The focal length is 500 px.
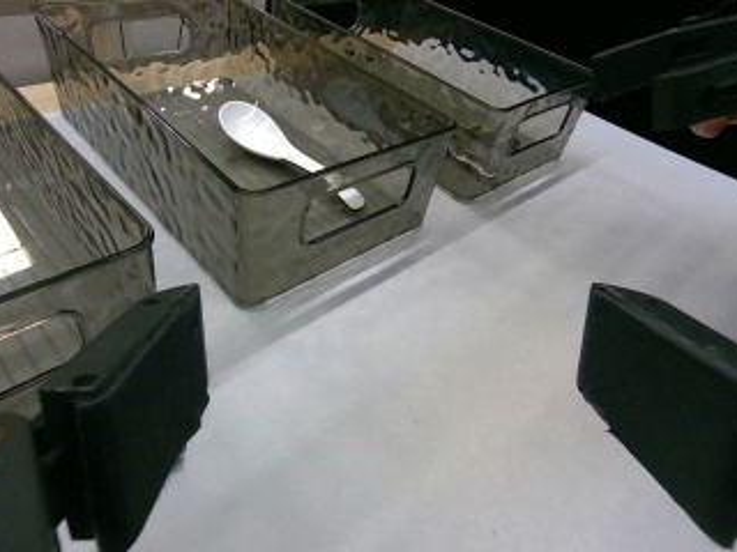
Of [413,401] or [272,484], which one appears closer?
[272,484]

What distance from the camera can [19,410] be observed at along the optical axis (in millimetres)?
182

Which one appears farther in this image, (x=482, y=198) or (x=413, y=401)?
(x=482, y=198)

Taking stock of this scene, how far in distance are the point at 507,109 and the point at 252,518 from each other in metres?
0.286

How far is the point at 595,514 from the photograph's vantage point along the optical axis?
21.7 centimetres

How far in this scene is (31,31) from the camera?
387 millimetres

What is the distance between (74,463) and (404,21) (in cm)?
56.1

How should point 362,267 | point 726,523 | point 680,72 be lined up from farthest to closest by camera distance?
point 362,267
point 680,72
point 726,523

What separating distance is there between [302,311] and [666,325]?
0.210 m

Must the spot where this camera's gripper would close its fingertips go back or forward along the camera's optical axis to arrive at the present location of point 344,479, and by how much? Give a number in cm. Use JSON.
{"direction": "forward", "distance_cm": 9.5}

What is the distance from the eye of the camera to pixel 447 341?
0.275 m

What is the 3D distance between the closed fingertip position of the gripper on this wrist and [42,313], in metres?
0.129

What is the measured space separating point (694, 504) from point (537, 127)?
35.8cm

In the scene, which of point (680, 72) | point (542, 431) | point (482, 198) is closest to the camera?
point (680, 72)

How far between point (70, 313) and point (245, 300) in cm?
9.7

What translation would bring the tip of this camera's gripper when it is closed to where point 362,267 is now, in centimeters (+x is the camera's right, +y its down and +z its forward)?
(-1.1, -1.1, 19.4)

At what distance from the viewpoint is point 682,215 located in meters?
0.427

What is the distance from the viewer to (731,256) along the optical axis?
1.287ft

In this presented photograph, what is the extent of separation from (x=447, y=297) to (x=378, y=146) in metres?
0.123

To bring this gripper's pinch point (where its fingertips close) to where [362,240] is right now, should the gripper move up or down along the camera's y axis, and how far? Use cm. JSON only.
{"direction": "up", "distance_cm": 2.8}

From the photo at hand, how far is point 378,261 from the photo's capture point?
12.39 inches

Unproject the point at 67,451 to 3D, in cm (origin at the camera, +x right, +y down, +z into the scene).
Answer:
(-3.8, 2.2, 6.1)

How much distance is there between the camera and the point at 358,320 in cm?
27.5

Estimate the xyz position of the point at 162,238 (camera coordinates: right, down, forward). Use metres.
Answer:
(-0.123, -0.023, 0.294)

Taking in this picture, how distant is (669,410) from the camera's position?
0.254 ft

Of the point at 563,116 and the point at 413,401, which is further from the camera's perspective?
the point at 563,116

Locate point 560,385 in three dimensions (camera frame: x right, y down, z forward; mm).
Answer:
(102, 58, 267)
